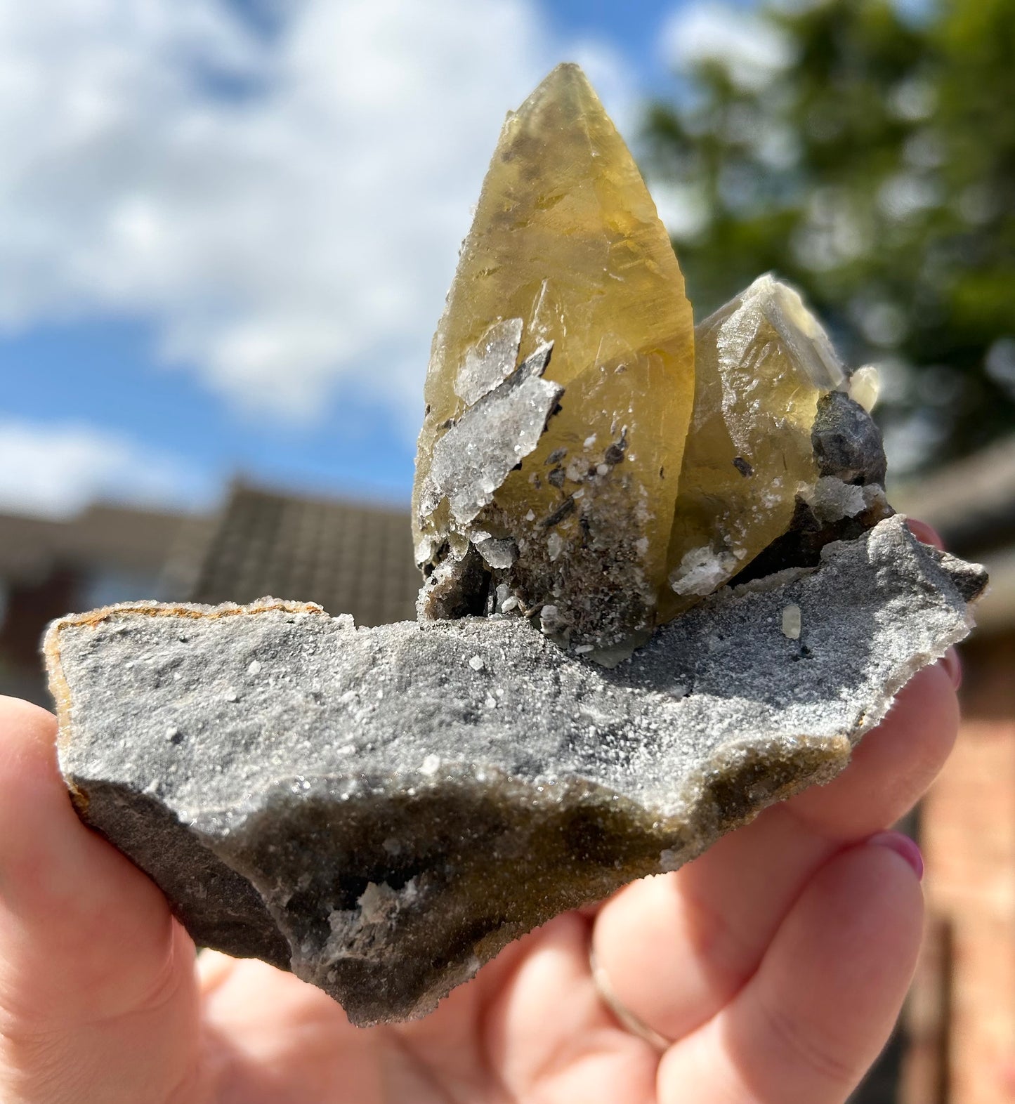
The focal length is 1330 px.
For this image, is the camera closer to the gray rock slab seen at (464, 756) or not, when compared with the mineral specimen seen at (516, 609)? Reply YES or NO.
YES

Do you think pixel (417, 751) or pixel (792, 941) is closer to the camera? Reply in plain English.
Pixel (417, 751).

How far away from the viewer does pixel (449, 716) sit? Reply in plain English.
5.2 inches, roughly.

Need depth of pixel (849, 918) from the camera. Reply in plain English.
It's 6.6 inches away.

